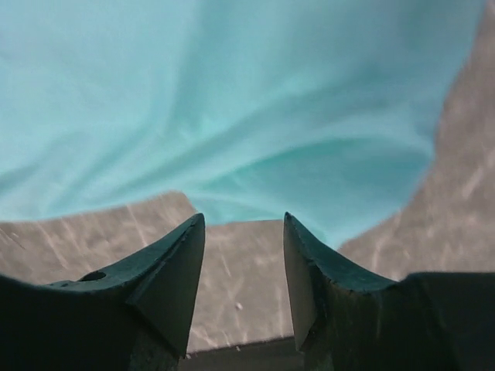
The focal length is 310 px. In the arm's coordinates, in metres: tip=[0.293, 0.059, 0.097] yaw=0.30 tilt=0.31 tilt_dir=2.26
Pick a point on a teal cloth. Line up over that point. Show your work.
Teal cloth: at (264, 108)
Where the gripper would land: (261, 142)
Gap right in the picture ≈ 0.001 m
Gap up in the picture ≈ 0.026 m
Picture right, in the arm's axes = (cos(yaw), sin(yaw)) = (cos(0.30), sin(0.30)) = (0.955, 0.296)
Picture up, in the arm's axes = (-sin(yaw), cos(yaw)) = (-0.296, 0.955)
Move = gap right × picture right + gap up × picture up = 0.001 × (0.955, 0.296) + 0.026 × (-0.296, 0.955) = (-0.007, 0.025) m
Goal = tip + move = (0.293, 0.059) + (-0.007, 0.025) = (0.286, 0.084) m
Distance to move = √((-0.007)² + 0.025²) = 0.026 m
Lined up to begin with (within 0.02 m)? 0.026 ≥ 0.02, so no
